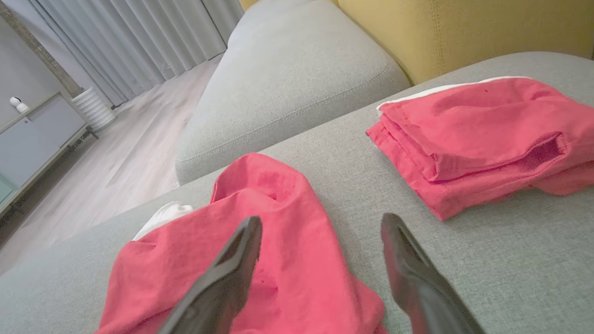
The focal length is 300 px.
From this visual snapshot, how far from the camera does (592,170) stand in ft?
0.60

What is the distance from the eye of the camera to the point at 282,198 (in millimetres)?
276

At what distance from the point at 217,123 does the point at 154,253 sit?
19.37 inches

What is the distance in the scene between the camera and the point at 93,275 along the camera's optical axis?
37.0 centimetres

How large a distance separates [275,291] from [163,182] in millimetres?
1419

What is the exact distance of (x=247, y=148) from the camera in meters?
0.64

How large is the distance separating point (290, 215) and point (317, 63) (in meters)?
0.55

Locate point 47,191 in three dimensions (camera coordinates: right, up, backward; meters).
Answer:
(-1.881, -0.190, -2.294)

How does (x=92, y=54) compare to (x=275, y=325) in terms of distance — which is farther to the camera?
(x=92, y=54)

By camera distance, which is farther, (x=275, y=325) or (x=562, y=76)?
(x=562, y=76)

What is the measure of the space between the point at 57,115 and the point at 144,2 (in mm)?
1536

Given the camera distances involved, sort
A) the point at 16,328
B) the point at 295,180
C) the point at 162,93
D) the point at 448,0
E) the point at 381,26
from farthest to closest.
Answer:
the point at 162,93 > the point at 381,26 > the point at 448,0 > the point at 16,328 > the point at 295,180

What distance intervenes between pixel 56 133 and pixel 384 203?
3.06 meters

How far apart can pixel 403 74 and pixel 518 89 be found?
37.7 cm

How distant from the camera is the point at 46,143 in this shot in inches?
94.27

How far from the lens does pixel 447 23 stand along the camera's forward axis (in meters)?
0.48

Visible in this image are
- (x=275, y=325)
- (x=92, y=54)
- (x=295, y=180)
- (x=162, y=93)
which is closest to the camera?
(x=275, y=325)

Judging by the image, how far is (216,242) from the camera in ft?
0.82

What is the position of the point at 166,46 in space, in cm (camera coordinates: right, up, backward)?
(-147.7, 136.0, -360.5)

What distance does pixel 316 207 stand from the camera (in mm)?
233

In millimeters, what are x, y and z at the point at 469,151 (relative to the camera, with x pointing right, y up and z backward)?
(130, 12, -216)

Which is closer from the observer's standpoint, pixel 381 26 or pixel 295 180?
pixel 295 180

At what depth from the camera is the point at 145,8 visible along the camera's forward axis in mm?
3386
